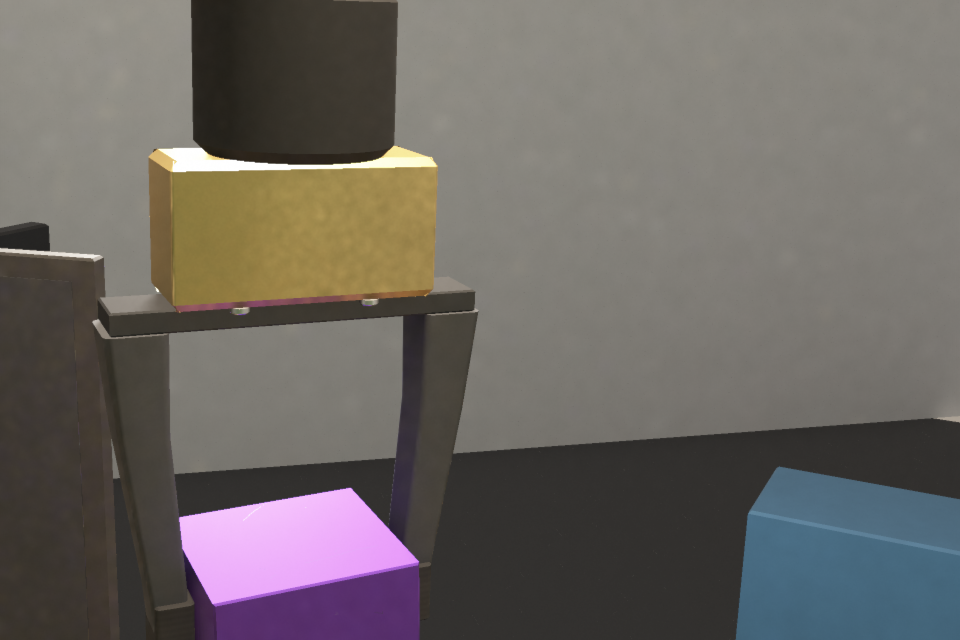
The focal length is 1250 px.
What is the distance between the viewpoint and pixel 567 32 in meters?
3.868

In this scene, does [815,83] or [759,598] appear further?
[815,83]

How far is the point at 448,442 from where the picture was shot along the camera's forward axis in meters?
0.347

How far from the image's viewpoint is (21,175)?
3512 millimetres

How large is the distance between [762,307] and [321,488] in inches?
64.96

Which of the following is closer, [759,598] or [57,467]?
[57,467]

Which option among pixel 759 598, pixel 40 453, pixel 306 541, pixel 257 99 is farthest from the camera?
pixel 759 598

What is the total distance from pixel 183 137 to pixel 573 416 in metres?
1.573

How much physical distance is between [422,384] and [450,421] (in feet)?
0.047

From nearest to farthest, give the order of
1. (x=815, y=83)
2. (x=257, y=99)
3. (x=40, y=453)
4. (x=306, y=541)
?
(x=257, y=99) < (x=306, y=541) < (x=40, y=453) < (x=815, y=83)

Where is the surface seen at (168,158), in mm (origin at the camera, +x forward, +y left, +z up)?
(298, 75, 39)

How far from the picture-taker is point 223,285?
0.302 metres

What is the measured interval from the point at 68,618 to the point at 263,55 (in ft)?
0.974

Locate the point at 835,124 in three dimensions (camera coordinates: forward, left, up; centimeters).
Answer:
(422.2, -120.4, 66.2)

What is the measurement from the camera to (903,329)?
4515mm

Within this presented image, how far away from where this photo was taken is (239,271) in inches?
11.92

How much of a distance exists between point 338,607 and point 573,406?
3.905 m

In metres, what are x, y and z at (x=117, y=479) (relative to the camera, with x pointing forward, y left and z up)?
(3.803, 1.106, -0.486)

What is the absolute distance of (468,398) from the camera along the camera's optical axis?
4.085 m

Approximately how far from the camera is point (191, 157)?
0.980 feet

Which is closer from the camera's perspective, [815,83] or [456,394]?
[456,394]

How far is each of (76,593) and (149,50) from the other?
3.252m

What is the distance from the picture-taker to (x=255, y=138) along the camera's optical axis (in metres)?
0.290
